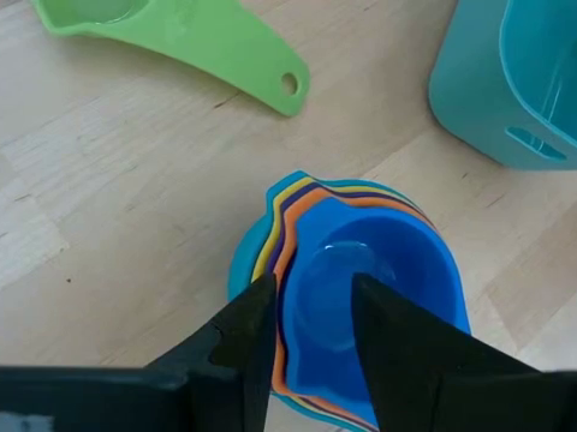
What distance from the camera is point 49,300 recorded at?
15.7 cm

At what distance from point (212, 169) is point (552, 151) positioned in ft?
0.549

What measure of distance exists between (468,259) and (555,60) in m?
0.144

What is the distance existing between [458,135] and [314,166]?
0.084 metres

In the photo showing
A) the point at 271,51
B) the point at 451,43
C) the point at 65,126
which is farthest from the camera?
the point at 451,43

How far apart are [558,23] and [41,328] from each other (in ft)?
1.112

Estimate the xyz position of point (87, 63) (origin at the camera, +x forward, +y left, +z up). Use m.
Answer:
(0.165, 0.087, 0.066)

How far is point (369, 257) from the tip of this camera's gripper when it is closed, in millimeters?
47

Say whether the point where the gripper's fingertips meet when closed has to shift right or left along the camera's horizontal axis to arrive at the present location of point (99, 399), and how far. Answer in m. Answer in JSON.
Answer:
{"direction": "left", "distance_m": 0.024}

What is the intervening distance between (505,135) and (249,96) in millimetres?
127

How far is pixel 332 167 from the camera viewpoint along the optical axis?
20.4cm

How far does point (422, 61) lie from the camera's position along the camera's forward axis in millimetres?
224

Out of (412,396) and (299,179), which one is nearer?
(412,396)

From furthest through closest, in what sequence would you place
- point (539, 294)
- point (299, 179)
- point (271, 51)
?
point (539, 294), point (271, 51), point (299, 179)

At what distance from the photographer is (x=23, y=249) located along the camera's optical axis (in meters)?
0.154

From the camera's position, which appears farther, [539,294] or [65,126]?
[539,294]

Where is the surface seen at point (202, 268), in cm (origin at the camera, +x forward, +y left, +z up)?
(17.9, 4.0, -2.4)

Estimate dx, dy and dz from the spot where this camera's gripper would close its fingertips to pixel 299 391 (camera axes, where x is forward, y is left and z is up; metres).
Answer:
(0.009, 0.003, -0.034)

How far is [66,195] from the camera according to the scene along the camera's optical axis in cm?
16.0

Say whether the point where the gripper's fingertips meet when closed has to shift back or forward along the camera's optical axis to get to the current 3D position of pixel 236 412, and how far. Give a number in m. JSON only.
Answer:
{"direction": "back", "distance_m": 0.056}

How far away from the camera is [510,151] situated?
20.8 centimetres

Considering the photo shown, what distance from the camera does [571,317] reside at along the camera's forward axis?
25.5 centimetres

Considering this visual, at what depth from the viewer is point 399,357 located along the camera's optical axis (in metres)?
0.073

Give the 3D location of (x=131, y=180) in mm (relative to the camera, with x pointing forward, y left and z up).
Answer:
(170, 69, 16)

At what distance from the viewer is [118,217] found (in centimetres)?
16.7

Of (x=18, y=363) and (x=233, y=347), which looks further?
(x=18, y=363)

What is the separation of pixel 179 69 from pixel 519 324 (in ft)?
0.801
